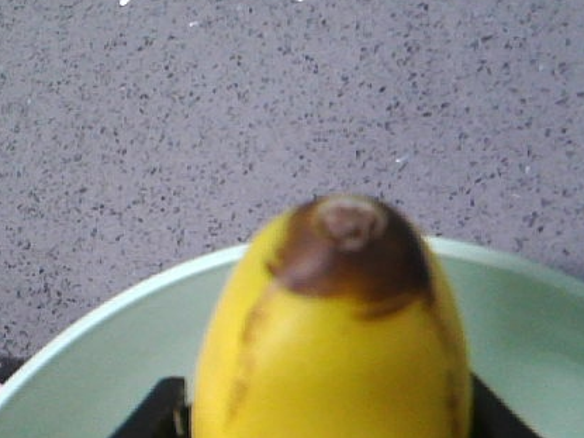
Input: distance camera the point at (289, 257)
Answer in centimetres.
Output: 8.2
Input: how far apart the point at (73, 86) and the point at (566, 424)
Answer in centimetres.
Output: 27.3
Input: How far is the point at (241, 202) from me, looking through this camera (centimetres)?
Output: 27.9
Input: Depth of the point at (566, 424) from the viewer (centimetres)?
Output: 15.3
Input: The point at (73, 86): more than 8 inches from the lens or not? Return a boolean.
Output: true
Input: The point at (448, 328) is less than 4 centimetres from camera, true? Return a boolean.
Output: false
